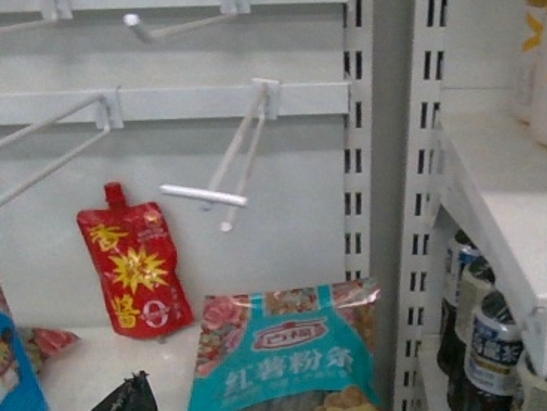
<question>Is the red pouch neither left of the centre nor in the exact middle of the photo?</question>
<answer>no</answer>
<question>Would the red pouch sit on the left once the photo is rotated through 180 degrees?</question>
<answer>no</answer>
